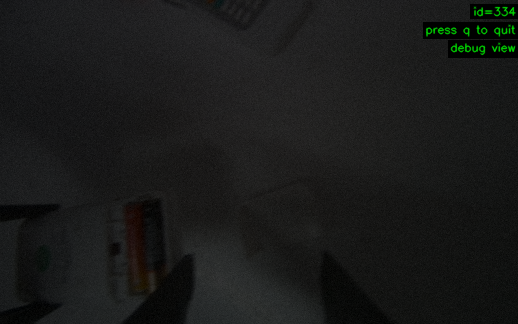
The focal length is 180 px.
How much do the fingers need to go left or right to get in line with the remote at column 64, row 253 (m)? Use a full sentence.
The TCP must translate sideways to align with the remote at column 64, row 253, by 0.112 m to the left.

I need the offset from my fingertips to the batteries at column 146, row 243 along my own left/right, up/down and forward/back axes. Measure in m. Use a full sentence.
In gripper coordinates, the offset from the fingertips to the batteries at column 146, row 243 is 0.058 m to the left, 0.007 m up and 0.006 m forward.

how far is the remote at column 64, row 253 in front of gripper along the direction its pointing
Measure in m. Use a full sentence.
In the pointing direction, the distance still to close between the jaws and the remote at column 64, row 253 is 0.011 m.

